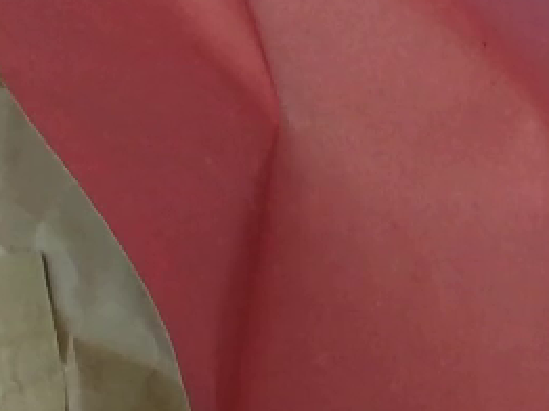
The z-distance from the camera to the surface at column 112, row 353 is 321 mm.
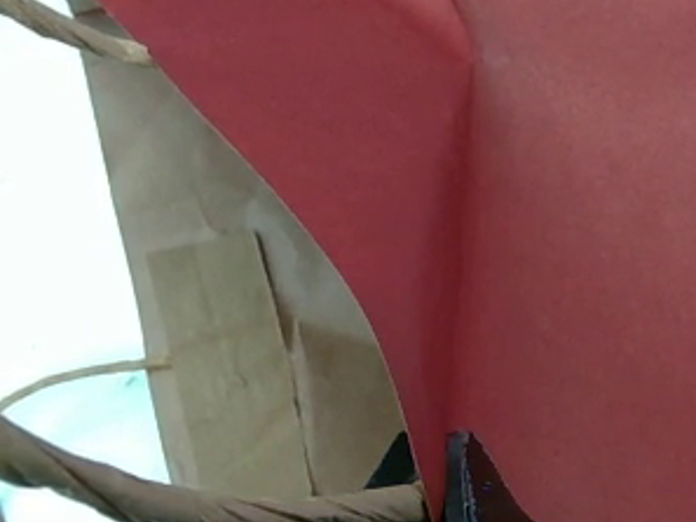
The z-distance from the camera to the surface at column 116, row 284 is 359 mm.
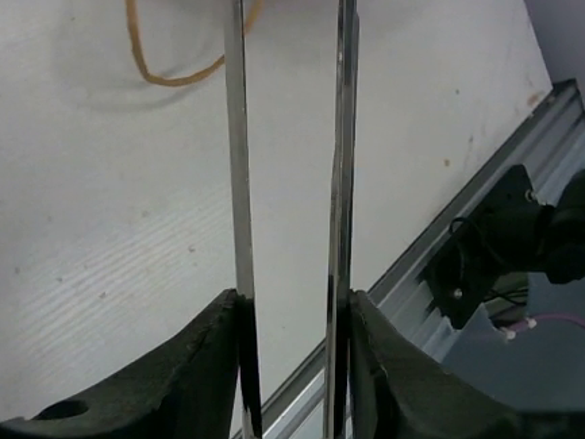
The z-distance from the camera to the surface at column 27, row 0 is 275 mm.
